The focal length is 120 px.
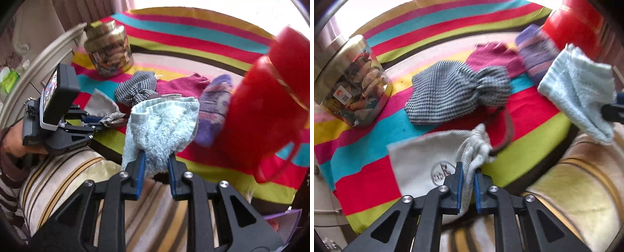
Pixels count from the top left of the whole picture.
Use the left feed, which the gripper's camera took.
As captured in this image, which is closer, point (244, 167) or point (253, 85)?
point (253, 85)

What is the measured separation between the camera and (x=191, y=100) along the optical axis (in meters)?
0.126

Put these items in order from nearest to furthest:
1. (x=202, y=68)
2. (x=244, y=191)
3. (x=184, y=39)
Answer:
(x=244, y=191) → (x=202, y=68) → (x=184, y=39)

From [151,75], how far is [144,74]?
1.9 cm

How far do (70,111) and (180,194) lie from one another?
24.3cm

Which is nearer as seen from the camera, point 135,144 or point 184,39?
point 135,144

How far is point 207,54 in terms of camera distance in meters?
0.366

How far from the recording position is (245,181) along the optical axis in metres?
0.155

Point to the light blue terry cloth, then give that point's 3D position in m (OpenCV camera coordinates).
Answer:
(160, 123), at (0.004, 0.001, 0.115)

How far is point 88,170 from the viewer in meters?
0.148

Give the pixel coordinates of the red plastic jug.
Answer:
(267, 108)

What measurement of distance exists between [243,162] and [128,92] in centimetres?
27.1

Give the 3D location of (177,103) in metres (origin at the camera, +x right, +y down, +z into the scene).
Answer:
(0.022, -0.020, 0.120)

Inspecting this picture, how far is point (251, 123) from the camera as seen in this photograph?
0.381ft

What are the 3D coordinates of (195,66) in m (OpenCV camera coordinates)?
(0.121, -0.174, 0.327)

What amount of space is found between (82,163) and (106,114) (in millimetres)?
143

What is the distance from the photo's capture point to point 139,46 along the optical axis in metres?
0.423

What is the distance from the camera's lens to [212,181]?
0.559 feet

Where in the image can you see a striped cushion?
(64, 170)

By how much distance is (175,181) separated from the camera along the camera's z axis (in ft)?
0.254
